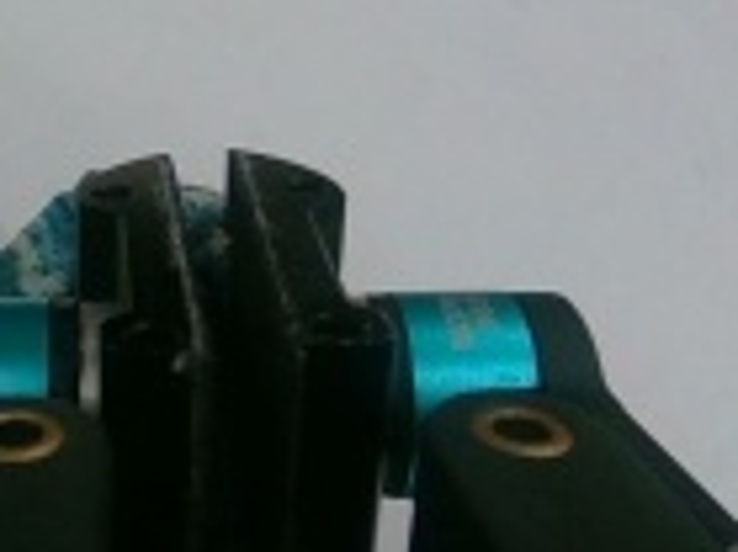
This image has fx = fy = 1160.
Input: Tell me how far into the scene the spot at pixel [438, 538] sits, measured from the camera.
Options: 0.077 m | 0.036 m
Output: 0.077 m
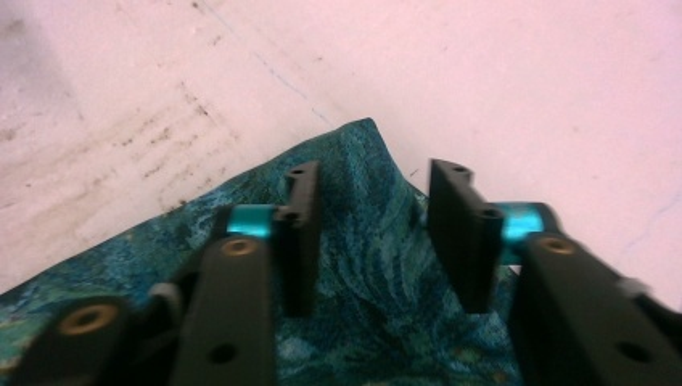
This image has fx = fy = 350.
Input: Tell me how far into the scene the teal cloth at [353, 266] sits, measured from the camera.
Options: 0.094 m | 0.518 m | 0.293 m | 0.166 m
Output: 0.094 m
